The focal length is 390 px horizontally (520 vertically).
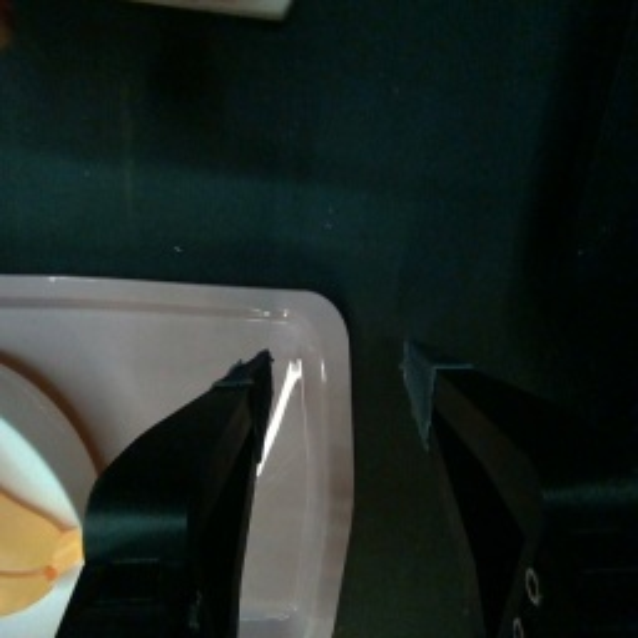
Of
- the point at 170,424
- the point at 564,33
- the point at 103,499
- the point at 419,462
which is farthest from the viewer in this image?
the point at 419,462

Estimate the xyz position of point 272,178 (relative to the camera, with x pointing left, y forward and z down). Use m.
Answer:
(0.017, 0.140, -0.037)

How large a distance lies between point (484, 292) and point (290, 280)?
7.5cm

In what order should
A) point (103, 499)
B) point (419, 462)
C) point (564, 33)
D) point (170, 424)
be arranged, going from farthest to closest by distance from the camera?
point (419, 462), point (564, 33), point (170, 424), point (103, 499)

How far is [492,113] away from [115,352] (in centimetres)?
15.7

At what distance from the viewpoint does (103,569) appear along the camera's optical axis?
70mm

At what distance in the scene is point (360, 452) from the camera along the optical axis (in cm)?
16.8

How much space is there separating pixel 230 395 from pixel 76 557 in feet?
0.368

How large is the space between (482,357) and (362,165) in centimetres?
7.5

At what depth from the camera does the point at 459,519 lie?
10.8 centimetres

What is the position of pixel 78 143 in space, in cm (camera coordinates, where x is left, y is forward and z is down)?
(8.6, 13.8, -4.6)

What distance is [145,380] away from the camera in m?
0.158

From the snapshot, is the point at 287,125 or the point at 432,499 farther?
the point at 432,499

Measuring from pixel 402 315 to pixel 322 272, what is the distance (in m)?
0.034

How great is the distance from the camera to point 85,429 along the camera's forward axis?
6.45 inches

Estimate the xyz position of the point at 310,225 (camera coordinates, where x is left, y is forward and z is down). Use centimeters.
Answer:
(0.4, 14.4, -2.5)

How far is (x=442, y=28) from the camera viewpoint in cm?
12.9

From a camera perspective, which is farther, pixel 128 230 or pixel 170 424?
pixel 128 230

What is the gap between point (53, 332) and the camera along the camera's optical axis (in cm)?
15.4

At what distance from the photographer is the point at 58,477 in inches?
6.14

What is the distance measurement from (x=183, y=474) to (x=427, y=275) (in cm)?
10.5

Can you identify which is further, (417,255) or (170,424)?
(417,255)

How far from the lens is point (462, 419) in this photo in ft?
0.335
